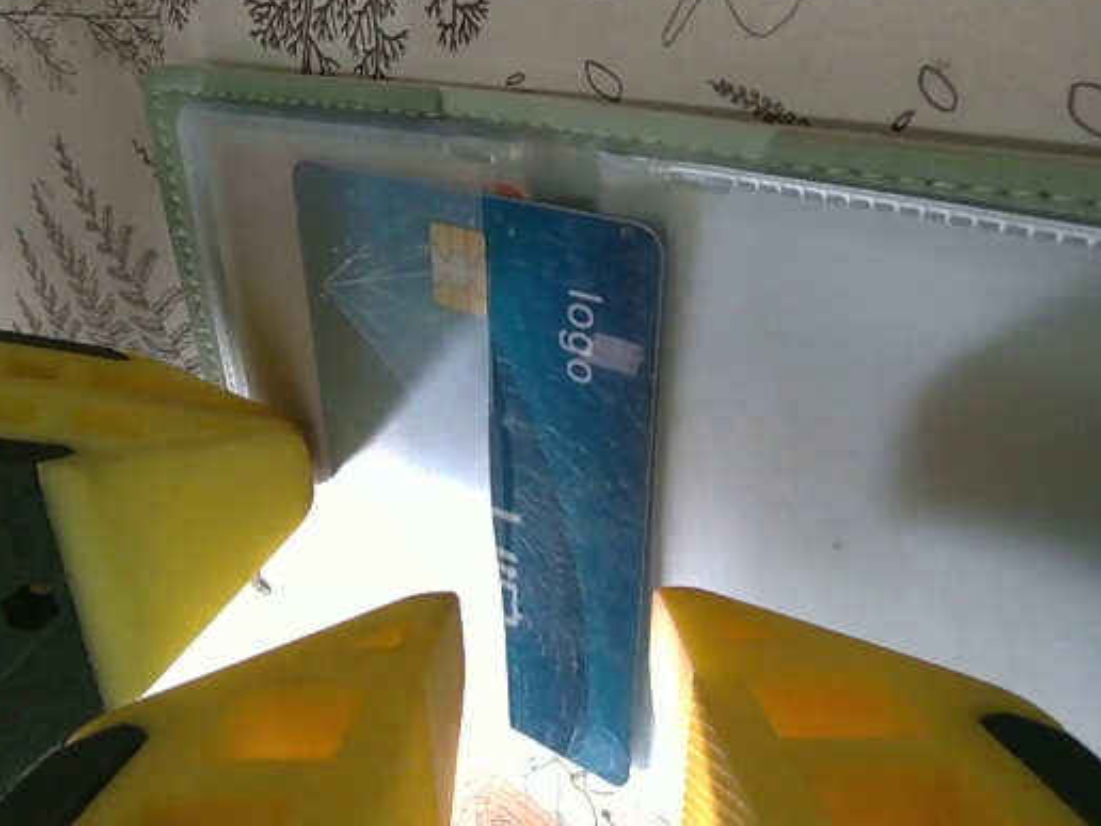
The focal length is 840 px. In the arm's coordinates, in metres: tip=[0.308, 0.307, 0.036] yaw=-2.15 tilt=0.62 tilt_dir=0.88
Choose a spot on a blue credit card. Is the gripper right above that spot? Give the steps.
Blue credit card: at (575, 421)
Going straight down, the gripper lands at: (624, 562)
Gap right in the picture ≈ -0.007 m
Gap up in the picture ≈ 0.018 m
Picture right, in the arm's axes = (cos(yaw), sin(yaw)) = (cos(-2.15), sin(-2.15)) = (-0.547, -0.837)
Picture up, in the arm's axes = (-sin(yaw), cos(yaw)) = (0.837, -0.547)
Move = gap right · picture right + gap up · picture up = -0.007 · (-0.547, -0.837) + 0.018 · (0.837, -0.547) = (0.019, -0.004) m
New position = tip + move = (0.308, 0.307) + (0.019, -0.004) = (0.327, 0.303) m
Length of the move = √(0.019² + (-0.004)²) = 0.019 m
Lined up (within 0.02 m)? 0.019 < 0.02, so yes
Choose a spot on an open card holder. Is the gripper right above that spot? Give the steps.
Open card holder: at (969, 485)
Going straight down, the gripper lands at: (624, 562)
Gap right in the picture ≈ 0.036 m
Gap up in the picture ≈ 0.022 m
Picture right, in the arm's axes = (cos(yaw), sin(yaw)) = (cos(-2.15), sin(-2.15)) = (-0.547, -0.837)
Picture up, in the arm's axes = (-sin(yaw), cos(yaw)) = (0.837, -0.547)
Move = gap right · picture right + gap up · picture up = 0.036 · (-0.547, -0.837) + 0.022 · (0.837, -0.547) = (-0.001, -0.042) m
New position = tip + move = (0.308, 0.307) + (-0.001, -0.042) = (0.307, 0.265) m
Length of the move = √((-0.001)² + (-0.042)²) = 0.042 m
Lined up (within 0.02 m)? 0.042 ≥ 0.02, so no
